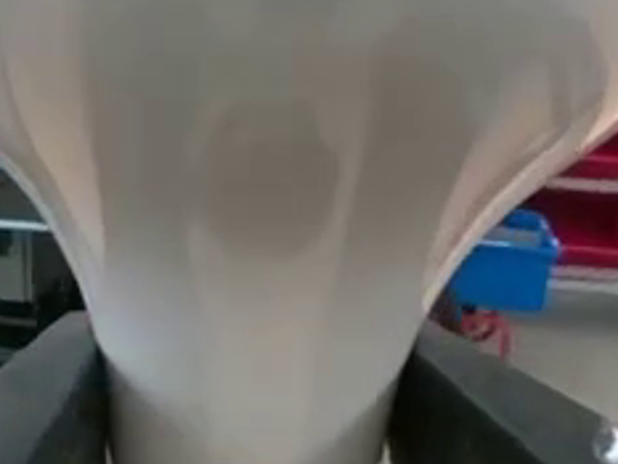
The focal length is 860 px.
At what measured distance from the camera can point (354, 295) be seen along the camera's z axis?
0.254ft

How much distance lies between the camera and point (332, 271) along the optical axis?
2.94 inches

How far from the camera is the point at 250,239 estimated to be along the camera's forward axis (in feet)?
0.233

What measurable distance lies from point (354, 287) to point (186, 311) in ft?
0.049

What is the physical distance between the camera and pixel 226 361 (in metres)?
0.079

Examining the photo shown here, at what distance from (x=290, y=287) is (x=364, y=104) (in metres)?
0.019

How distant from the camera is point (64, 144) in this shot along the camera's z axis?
0.222 ft

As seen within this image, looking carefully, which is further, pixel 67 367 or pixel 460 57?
pixel 67 367

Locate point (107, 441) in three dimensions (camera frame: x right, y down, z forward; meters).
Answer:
(-0.022, 0.023, 0.091)

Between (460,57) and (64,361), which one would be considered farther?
(64,361)

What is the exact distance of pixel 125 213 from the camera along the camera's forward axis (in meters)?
0.071

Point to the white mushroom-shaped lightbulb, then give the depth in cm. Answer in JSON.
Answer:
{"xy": [311, 141], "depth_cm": 6.5}

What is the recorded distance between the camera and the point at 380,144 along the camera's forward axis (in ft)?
0.217

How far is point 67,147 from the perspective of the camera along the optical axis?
2.66 inches

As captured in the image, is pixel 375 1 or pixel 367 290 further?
pixel 367 290

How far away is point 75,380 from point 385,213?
34 mm

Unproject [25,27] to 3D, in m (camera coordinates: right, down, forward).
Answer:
(-0.021, -0.015, 0.060)

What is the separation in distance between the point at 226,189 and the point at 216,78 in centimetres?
1.0
